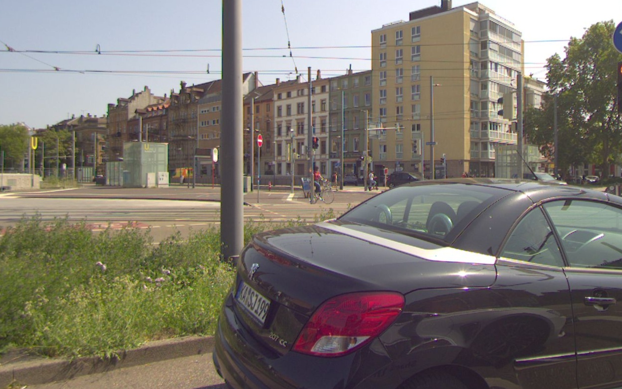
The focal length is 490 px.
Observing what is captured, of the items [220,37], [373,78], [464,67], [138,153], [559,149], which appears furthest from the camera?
[373,78]

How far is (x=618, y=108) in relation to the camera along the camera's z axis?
7.60 metres

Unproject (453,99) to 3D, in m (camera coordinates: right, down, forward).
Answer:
(19.23, -12.31, 64.21)

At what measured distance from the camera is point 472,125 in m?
66.0

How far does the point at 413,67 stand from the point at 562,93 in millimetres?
19909

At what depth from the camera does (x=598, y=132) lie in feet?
191

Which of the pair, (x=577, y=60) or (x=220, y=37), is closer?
(x=220, y=37)

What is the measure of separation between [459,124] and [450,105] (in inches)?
113

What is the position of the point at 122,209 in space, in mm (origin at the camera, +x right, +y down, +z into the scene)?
(-6888, 523, 18242)

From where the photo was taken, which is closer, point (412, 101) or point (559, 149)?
point (559, 149)

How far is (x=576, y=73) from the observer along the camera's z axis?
197 feet

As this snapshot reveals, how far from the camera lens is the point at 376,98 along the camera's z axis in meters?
73.5

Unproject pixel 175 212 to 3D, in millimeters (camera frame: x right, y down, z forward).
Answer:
(-4652, 581, 17050)

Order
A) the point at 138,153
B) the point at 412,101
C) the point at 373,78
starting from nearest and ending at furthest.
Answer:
the point at 138,153, the point at 412,101, the point at 373,78

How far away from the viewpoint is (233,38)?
234 inches

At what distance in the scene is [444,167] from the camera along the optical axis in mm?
65762

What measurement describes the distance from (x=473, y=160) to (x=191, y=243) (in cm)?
6426

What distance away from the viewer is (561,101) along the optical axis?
2362 inches

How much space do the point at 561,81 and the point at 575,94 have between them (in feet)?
14.8

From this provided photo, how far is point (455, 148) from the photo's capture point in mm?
64476

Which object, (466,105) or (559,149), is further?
(466,105)

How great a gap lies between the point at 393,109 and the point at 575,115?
2426 centimetres

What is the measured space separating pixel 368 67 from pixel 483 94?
1785 centimetres
